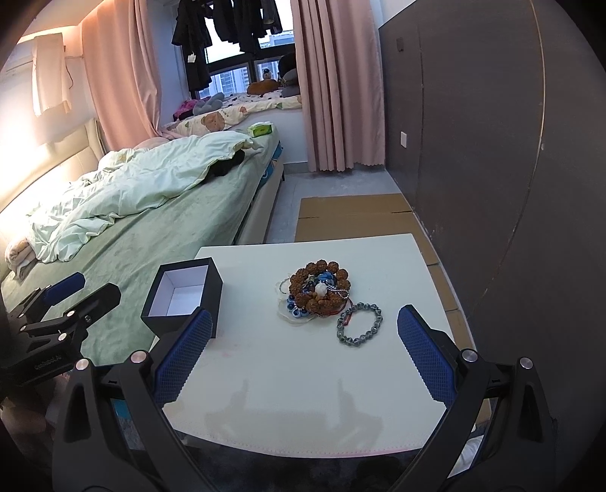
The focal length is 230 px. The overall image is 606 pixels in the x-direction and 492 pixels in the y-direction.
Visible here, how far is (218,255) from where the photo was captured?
45.9 cm

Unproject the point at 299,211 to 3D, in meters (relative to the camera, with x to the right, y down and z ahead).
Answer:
(-0.025, -0.195, 1.440)

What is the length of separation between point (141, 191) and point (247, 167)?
1.497ft

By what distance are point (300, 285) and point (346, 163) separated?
1.593 m

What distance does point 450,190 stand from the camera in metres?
0.815

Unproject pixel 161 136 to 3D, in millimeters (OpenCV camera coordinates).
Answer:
(-1230, -923, 1588)

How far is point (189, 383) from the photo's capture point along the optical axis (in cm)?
24.6

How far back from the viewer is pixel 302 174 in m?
1.907

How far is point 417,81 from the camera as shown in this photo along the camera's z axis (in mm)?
862

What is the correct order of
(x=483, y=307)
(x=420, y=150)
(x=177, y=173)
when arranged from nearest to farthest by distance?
(x=483, y=307), (x=177, y=173), (x=420, y=150)

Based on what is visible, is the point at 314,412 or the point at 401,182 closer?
the point at 314,412

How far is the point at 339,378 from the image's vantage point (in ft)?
0.802

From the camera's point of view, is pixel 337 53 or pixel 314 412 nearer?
pixel 314 412

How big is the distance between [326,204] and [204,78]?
182.4 centimetres

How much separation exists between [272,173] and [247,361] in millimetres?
1187

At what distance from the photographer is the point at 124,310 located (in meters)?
0.357

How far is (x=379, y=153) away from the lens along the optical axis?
167.9 cm

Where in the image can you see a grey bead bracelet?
(360, 323)
